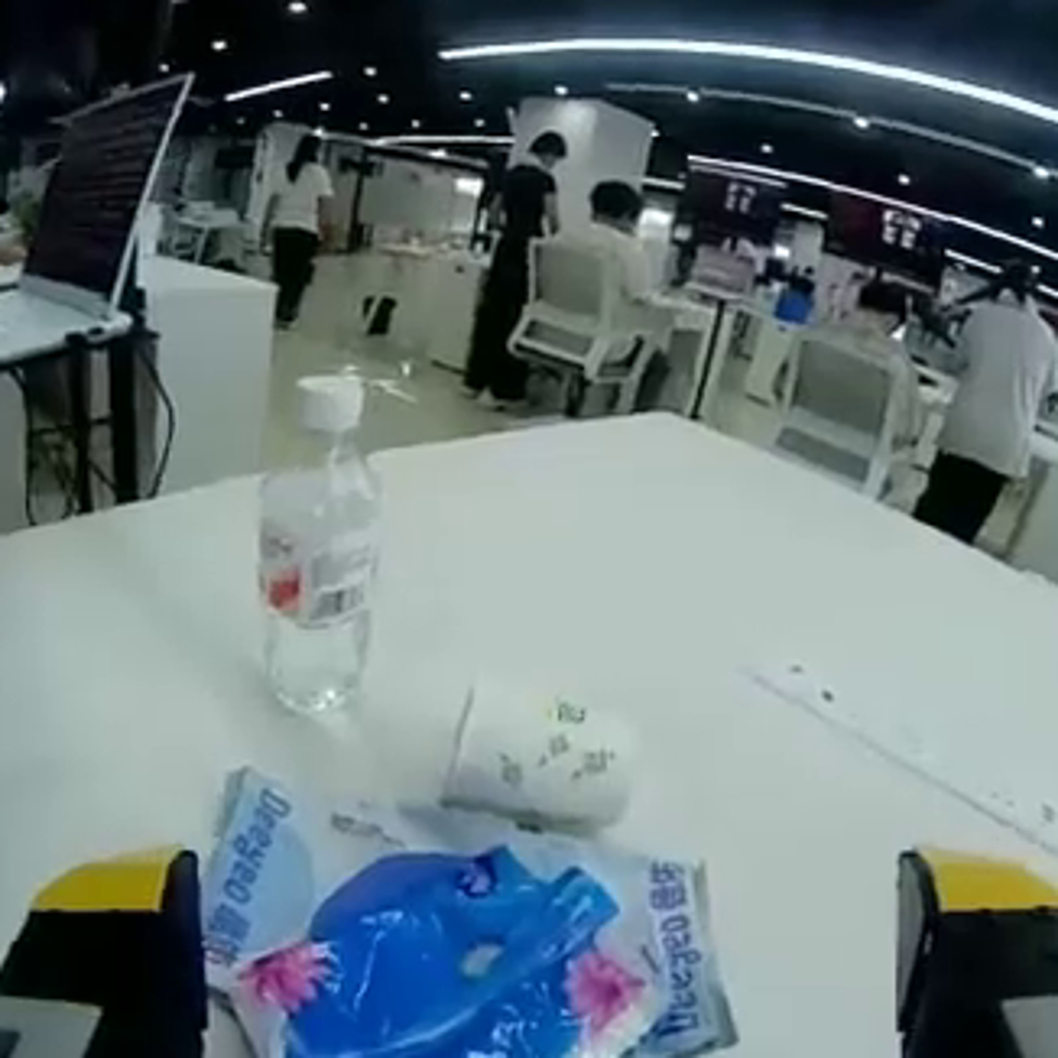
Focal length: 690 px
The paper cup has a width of 57 mm.
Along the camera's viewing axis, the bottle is 308 mm out.
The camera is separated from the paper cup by 293 mm.
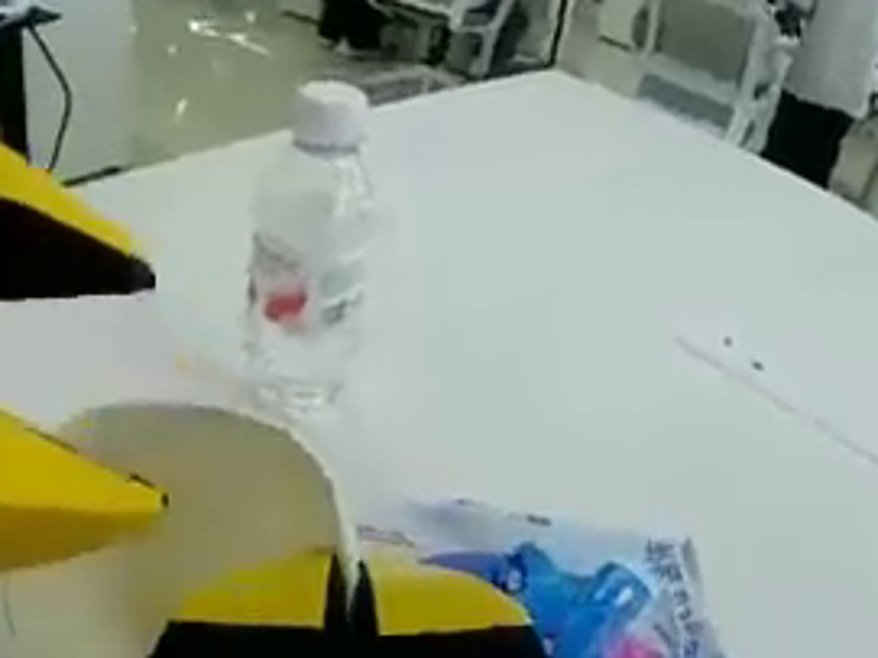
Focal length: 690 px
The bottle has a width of 52 mm.
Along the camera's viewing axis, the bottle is 311 mm out.
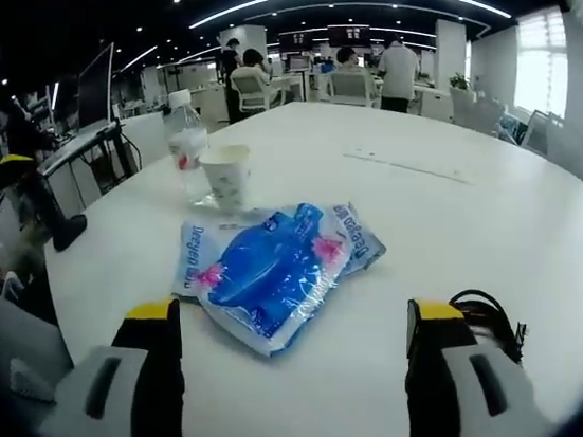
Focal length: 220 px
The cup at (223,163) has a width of 54 mm.
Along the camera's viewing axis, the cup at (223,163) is 260 mm out.
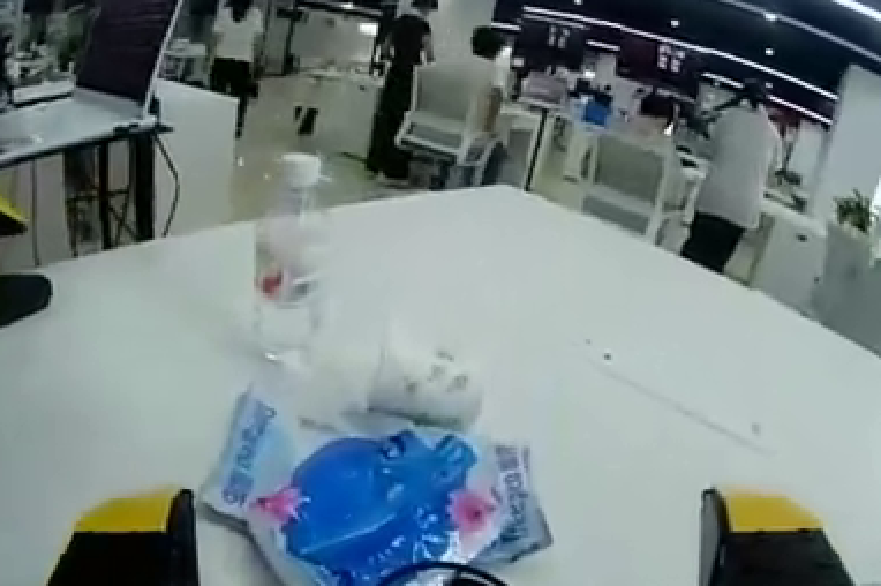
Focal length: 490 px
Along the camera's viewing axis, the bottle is 378 mm out.
